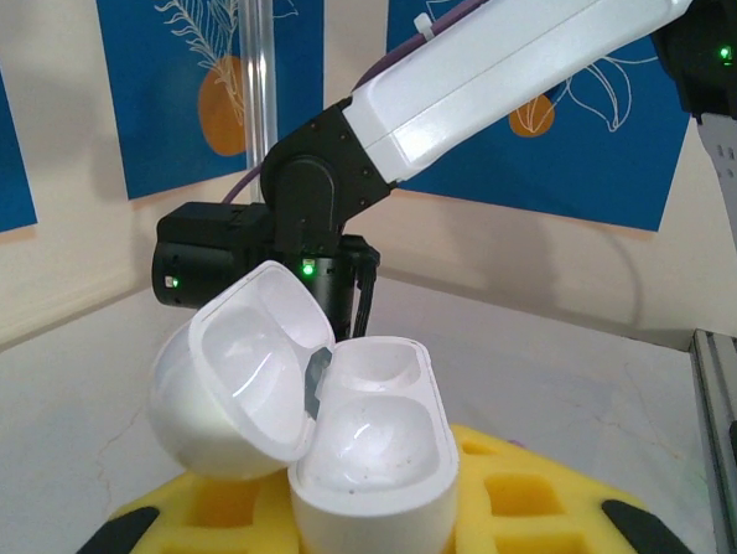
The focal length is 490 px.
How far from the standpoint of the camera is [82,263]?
2.109 feet

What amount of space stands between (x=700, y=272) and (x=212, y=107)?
75.7 centimetres

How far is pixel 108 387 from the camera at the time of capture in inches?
19.80

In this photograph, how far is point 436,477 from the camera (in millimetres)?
55

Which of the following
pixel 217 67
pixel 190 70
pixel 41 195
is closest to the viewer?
pixel 41 195

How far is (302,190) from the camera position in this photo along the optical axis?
261 mm

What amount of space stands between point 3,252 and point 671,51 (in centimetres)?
66.6

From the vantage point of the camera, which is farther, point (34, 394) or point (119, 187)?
point (119, 187)

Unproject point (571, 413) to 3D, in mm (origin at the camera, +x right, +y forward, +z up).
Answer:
(205, 488, -137)

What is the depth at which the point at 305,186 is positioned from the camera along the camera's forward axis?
0.260 metres

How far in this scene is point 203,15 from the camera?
0.729 metres

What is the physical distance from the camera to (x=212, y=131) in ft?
2.610

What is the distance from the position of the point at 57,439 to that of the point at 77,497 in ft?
0.265

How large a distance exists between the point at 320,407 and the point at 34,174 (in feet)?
2.115

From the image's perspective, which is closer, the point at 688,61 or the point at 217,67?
the point at 688,61

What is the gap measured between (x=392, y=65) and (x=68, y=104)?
0.501m

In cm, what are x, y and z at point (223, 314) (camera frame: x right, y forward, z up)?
(-1.9, 6.5, -0.5)

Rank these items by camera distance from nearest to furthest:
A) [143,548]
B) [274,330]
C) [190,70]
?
[143,548] < [274,330] < [190,70]

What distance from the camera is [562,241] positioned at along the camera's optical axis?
0.706m

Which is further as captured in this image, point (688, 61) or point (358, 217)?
point (358, 217)

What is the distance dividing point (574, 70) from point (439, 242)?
0.558m

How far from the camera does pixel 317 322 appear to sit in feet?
0.310

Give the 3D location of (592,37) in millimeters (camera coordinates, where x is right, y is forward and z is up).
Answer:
(111, 237, 119)
